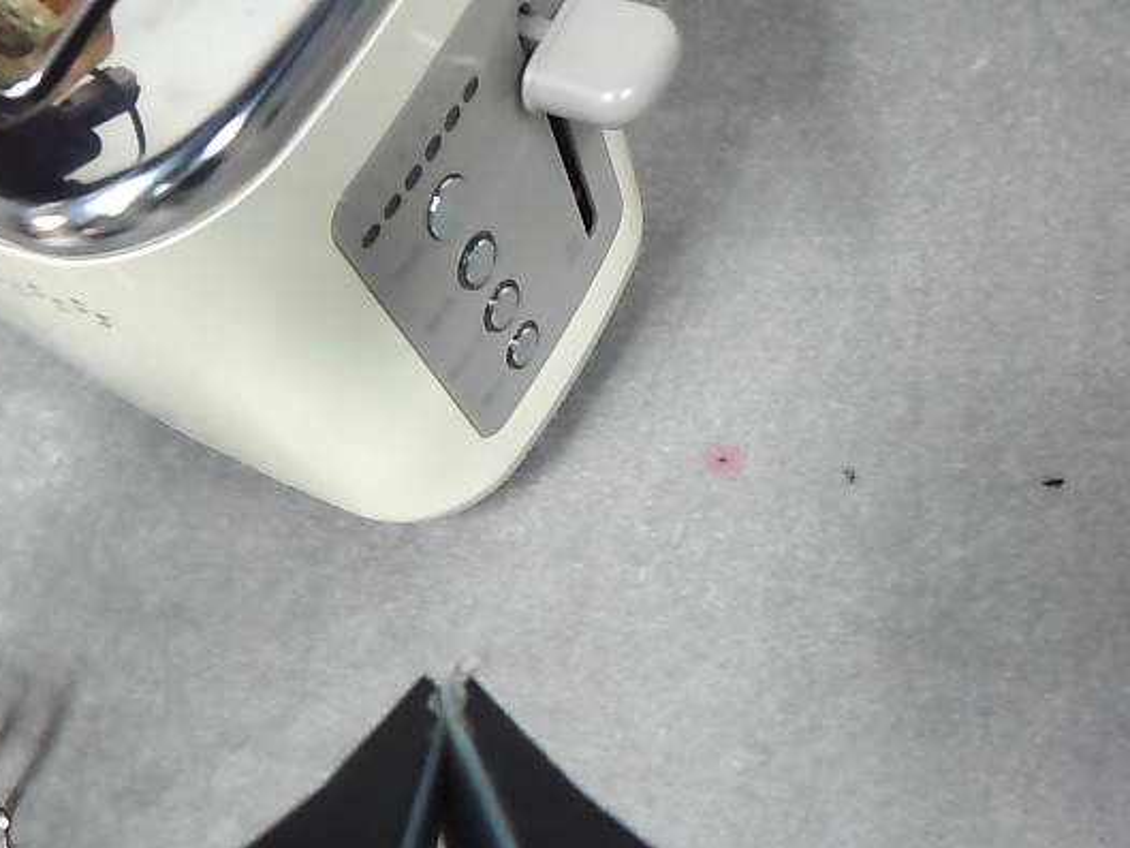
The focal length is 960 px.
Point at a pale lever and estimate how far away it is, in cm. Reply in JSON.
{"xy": [601, 54], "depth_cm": 19.7}
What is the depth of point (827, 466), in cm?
29.4
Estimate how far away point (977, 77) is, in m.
0.320
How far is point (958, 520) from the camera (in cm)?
27.7
